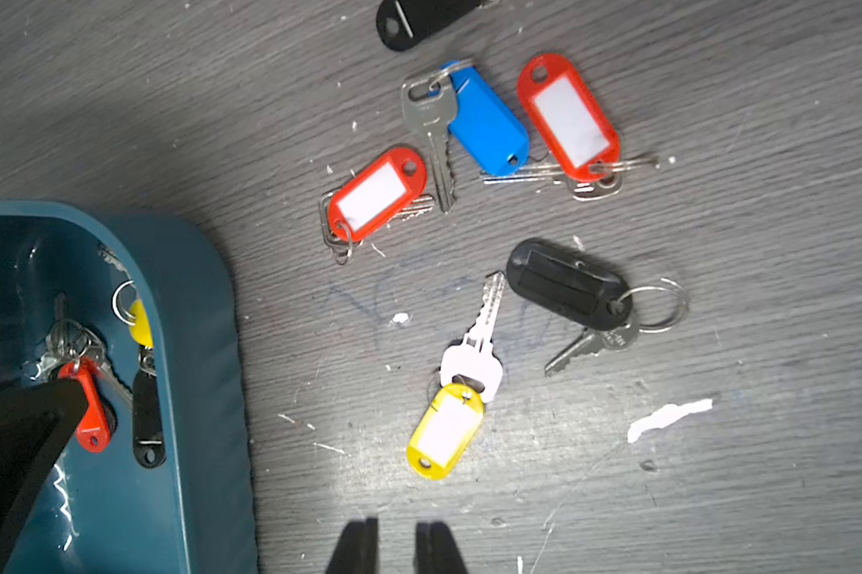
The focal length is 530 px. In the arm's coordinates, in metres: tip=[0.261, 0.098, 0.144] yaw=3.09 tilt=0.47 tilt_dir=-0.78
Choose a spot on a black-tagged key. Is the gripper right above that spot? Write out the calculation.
Black-tagged key: at (568, 283)
Spot straight below the gripper: (529, 322)
Error right in the picture ≈ 0.015 m
Error up in the picture ≈ 0.018 m
Picture right, in the arm's axes = (cos(yaw), sin(yaw)) = (cos(3.09), sin(3.09)) = (-0.999, 0.052)
Picture up, in the arm's axes = (-sin(yaw), cos(yaw)) = (-0.052, -0.999)
Move = error right · picture right + error up · picture up = 0.015 · (-0.999, 0.052) + 0.018 · (-0.052, -0.999) = (-0.016, -0.017) m
Goal = tip + move = (0.261, 0.098) + (-0.016, -0.017) = (0.245, 0.081) m
Length of the move = √((-0.016)² + (-0.017)²) = 0.023 m
Lined up (within 0.02 m)? 0.023 ≥ 0.02, so no
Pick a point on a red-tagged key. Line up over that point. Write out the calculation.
Red-tagged key: at (579, 134)
Spot straight below the gripper: (529, 322)
Error right in the picture ≈ 0.016 m
Error up in the picture ≈ 0.071 m
Picture right, in the arm's axes = (cos(yaw), sin(yaw)) = (cos(3.09), sin(3.09)) = (-0.999, 0.052)
Picture up, in the arm's axes = (-sin(yaw), cos(yaw)) = (-0.052, -0.999)
Move = error right · picture right + error up · picture up = 0.016 · (-0.999, 0.052) + 0.071 · (-0.052, -0.999) = (-0.020, -0.070) m
Goal = tip + move = (0.261, 0.098) + (-0.020, -0.070) = (0.241, 0.028) m
Length of the move = √((-0.020)² + (-0.070)²) = 0.073 m
Lined up to begin with (within 0.02 m)? 0.073 ≥ 0.02, so no
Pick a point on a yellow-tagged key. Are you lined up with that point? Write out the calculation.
Yellow-tagged key: at (457, 411)
Spot straight below the gripper: (529, 322)
Error right in the picture ≈ -0.028 m
Error up in the picture ≈ -0.039 m
Picture right, in the arm's axes = (cos(yaw), sin(yaw)) = (cos(3.09), sin(3.09)) = (-0.999, 0.052)
Picture up, in the arm's axes = (-sin(yaw), cos(yaw)) = (-0.052, -0.999)
Move = error right · picture right + error up · picture up = -0.028 · (-0.999, 0.052) + (-0.039) · (-0.052, -0.999) = (0.030, 0.038) m
Goal = tip + move = (0.261, 0.098) + (0.030, 0.038) = (0.291, 0.136) m
Length of the move = √(0.030² + 0.038²) = 0.048 m
Lined up (within 0.02 m)? 0.048 ≥ 0.02, so no
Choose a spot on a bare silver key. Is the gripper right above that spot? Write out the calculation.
Bare silver key: at (431, 108)
Spot straight below the gripper: (529, 322)
Error right in the picture ≈ -0.042 m
Error up in the picture ≈ 0.081 m
Picture right, in the arm's axes = (cos(yaw), sin(yaw)) = (cos(3.09), sin(3.09)) = (-0.999, 0.052)
Picture up, in the arm's axes = (-sin(yaw), cos(yaw)) = (-0.052, -0.999)
Move = error right · picture right + error up · picture up = -0.042 · (-0.999, 0.052) + 0.081 · (-0.052, -0.999) = (0.038, -0.083) m
Goal = tip + move = (0.261, 0.098) + (0.038, -0.083) = (0.299, 0.015) m
Length of the move = √(0.038² + (-0.083)²) = 0.091 m
Lined up (within 0.02 m)? 0.091 ≥ 0.02, so no
